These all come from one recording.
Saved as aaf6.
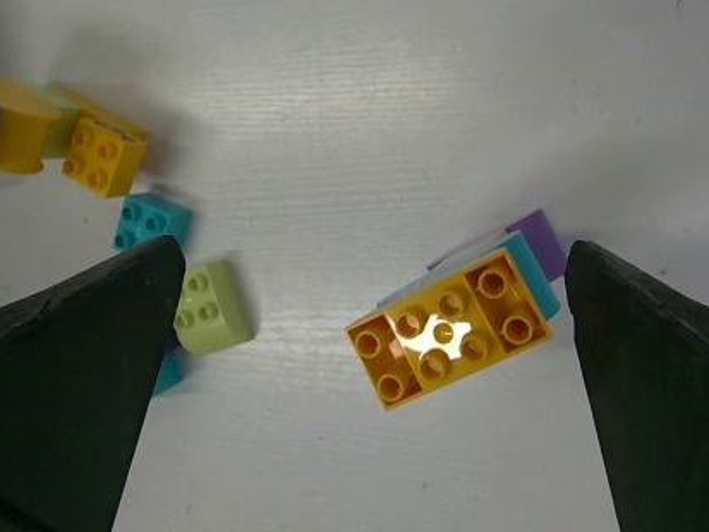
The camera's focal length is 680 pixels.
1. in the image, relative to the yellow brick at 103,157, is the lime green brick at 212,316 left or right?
right
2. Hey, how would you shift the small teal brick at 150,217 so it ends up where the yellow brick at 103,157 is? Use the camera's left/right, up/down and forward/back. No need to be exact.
20 millimeters left, 32 millimeters up and 12 millimeters back
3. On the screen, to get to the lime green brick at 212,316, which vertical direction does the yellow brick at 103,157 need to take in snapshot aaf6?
down
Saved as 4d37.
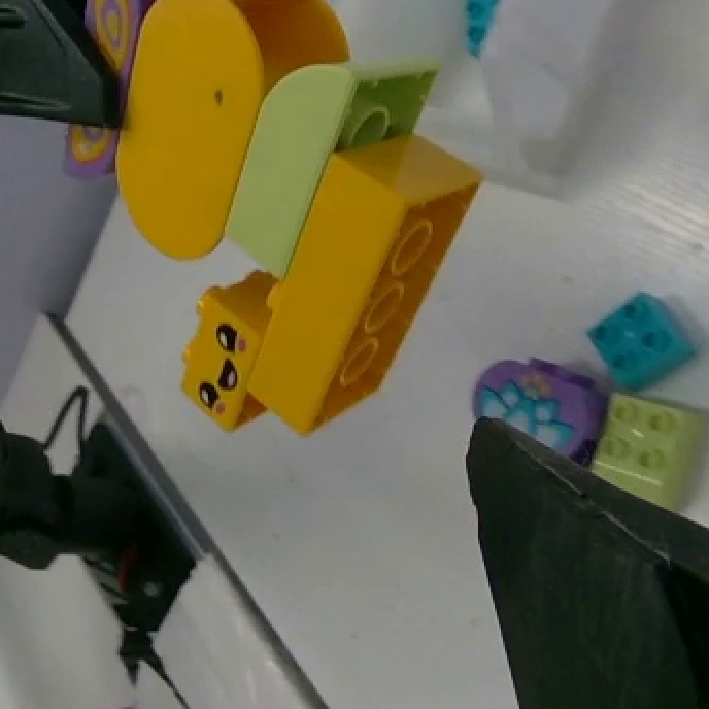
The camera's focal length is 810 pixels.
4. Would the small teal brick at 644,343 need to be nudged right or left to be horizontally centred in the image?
left
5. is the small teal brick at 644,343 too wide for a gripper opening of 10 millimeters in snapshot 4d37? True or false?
true
